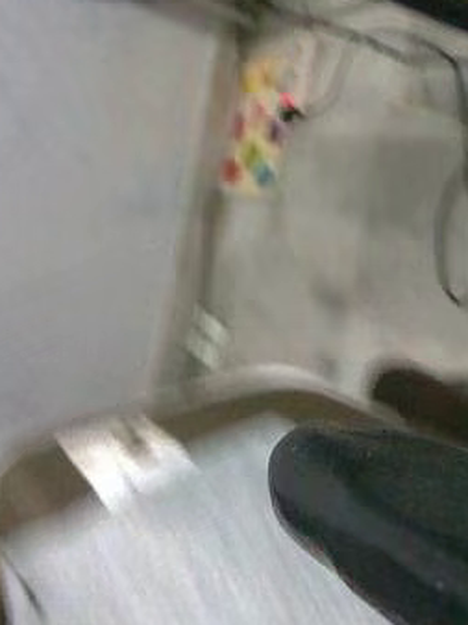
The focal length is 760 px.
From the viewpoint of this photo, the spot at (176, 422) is 0.431 m away.
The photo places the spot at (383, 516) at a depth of 0.072 m.
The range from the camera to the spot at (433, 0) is 0.747 m.
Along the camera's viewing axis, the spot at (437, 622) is 0.065 m out.
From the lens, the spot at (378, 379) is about 0.585 m away.
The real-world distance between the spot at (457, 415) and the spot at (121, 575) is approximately 0.321 m.
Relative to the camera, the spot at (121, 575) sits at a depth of 0.257 m.
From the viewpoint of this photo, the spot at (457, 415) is 0.516 m away.
